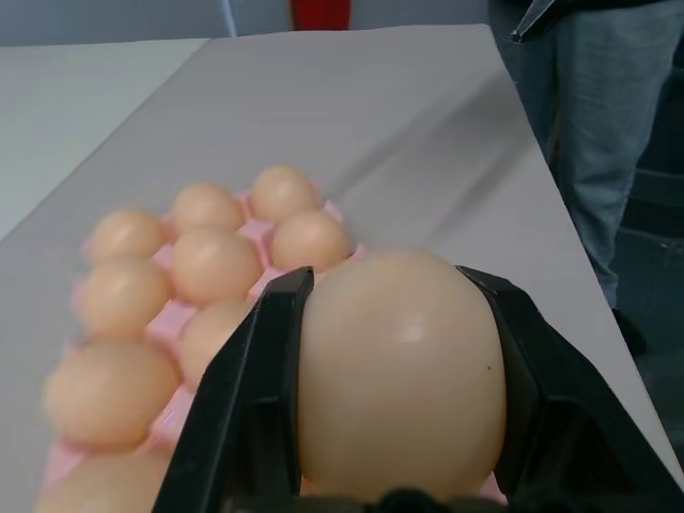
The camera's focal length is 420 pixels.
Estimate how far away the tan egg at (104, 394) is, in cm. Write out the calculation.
True size ≈ 4.1 cm
Opposite edges: (44, 392), (170, 398)
Size in pixels = √((170 - 44)² + (398 - 392)²) = 126 px
Depth = focal length × true size / size in pixels = 420 × 4.1 / 126 = 13.7 cm
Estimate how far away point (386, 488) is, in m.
0.065
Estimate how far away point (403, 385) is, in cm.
6.4
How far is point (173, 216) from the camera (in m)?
0.229
